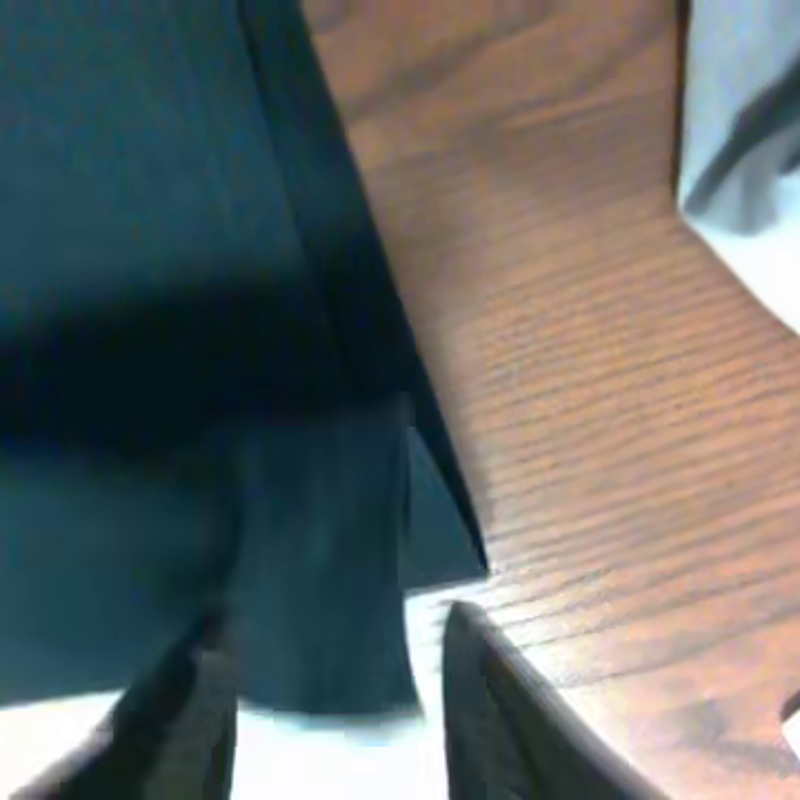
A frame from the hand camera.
the black fabric at [12, 274] sideways distance from gripper ... 9.0 cm left
wrist frame vert delta from the tool axis to the black fabric at [12, 274] ... 2.0 cm up
forward gap from the jaw tips along the gripper's axis to the black fabric at [12, 274] ... 12.1 cm
